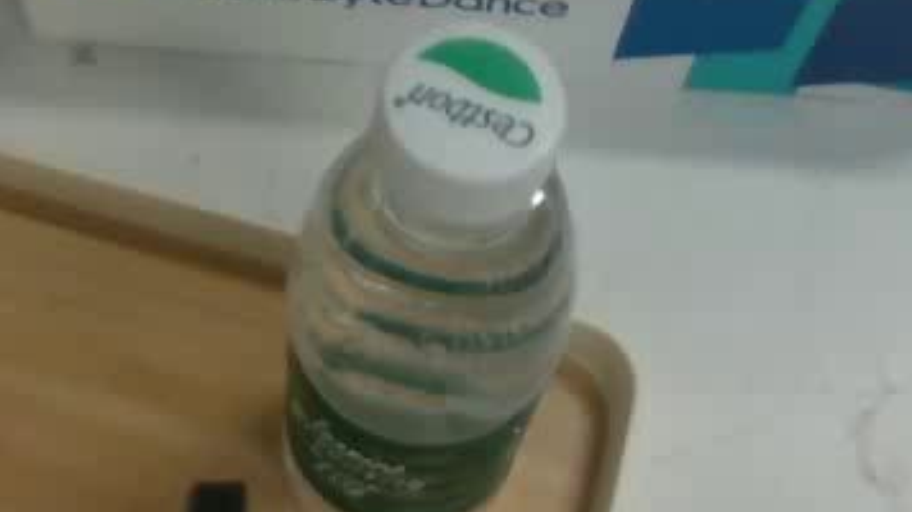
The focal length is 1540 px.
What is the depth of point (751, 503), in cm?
42.4
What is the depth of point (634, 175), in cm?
46.4
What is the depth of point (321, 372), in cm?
32.6
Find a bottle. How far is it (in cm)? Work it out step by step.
Pixel: (426, 316)
Edge pixels: (290, 274), (575, 286)
Size in pixels = √((575 − 290)² + (286 − 274)²) = 285 px
Actual size ≈ 5.8 cm
Depth = focal length × actual size ÷ size in pixels = 1540 × 5.8 ÷ 285 = 31.3 cm
